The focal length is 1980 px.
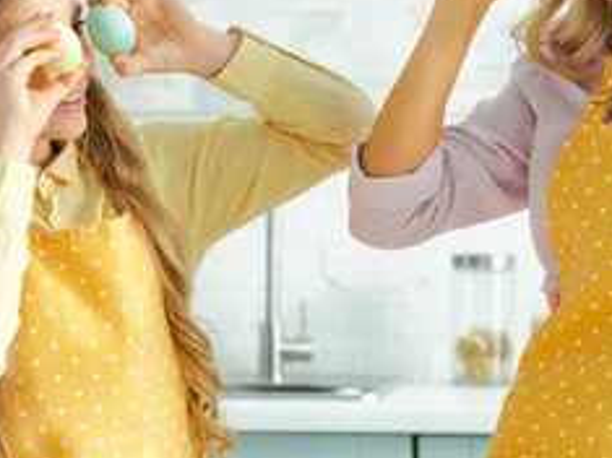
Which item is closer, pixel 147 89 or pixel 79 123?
pixel 79 123

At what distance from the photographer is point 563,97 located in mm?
2092

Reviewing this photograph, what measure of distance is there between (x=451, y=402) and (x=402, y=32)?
708mm

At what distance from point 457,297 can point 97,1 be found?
1.38m

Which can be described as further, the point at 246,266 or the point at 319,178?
the point at 246,266

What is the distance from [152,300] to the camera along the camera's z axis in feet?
6.67

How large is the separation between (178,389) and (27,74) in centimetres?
38

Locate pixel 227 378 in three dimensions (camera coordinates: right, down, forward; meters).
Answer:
(-0.14, 0.26, 3.48)

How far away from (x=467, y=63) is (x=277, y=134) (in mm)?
1249

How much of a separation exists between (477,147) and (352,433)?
945 mm

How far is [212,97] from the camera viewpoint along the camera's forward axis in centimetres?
346

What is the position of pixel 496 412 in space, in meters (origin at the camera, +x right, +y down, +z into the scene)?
(0.28, 0.27, 2.94)

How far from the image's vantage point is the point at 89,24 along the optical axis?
2073 mm

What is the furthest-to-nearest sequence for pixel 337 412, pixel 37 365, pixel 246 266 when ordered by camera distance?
pixel 246 266 > pixel 337 412 > pixel 37 365

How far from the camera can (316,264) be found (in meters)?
3.47

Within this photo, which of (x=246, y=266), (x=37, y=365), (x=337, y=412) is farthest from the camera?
(x=246, y=266)

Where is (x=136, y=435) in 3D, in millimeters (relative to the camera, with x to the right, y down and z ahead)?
(-167, 204, 1964)

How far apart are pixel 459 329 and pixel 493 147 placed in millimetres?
1268

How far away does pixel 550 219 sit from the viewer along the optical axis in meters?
2.03

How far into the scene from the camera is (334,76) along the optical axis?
220 cm

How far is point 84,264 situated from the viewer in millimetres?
1993

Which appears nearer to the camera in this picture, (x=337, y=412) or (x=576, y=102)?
(x=576, y=102)

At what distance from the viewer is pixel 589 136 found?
2001mm
